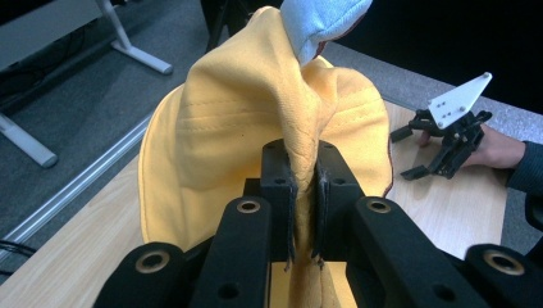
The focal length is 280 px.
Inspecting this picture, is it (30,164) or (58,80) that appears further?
(58,80)

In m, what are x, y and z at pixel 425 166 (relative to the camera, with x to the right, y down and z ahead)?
(0.278, 0.022, 0.493)

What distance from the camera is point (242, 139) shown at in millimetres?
135

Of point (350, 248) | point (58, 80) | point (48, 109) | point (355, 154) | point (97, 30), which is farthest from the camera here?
point (97, 30)

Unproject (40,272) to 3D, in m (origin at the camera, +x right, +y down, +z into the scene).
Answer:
(-0.338, 0.175, 0.405)

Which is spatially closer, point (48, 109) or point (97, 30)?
point (48, 109)

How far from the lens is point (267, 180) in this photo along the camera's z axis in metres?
0.08

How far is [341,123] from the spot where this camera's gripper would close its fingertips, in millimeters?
45

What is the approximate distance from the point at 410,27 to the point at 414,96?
349 mm

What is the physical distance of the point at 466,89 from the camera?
388 mm

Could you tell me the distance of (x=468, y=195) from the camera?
1.500 ft

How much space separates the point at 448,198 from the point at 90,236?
1.916 ft

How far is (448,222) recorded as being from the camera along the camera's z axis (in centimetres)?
43.1

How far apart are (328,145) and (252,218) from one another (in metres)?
0.05

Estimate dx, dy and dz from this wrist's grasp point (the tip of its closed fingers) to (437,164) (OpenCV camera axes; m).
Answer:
(0.252, 0.011, 0.320)

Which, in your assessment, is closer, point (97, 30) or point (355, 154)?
point (355, 154)

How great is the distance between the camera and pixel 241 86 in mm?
112

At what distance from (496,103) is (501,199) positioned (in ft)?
4.05

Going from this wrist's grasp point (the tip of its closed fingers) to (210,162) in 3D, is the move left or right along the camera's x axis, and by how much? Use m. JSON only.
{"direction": "left", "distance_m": 0.041}

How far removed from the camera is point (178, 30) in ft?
6.10

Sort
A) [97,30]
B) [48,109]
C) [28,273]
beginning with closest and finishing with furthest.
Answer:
[28,273] < [48,109] < [97,30]

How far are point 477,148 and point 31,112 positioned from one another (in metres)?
1.89

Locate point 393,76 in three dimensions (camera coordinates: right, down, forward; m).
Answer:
(0.677, -0.422, 1.512)

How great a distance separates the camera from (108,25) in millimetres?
1917

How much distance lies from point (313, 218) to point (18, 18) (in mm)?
1745

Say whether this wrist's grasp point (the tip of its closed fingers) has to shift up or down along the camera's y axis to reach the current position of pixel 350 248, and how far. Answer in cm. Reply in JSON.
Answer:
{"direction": "down", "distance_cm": 2.0}

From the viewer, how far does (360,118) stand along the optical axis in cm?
14.5
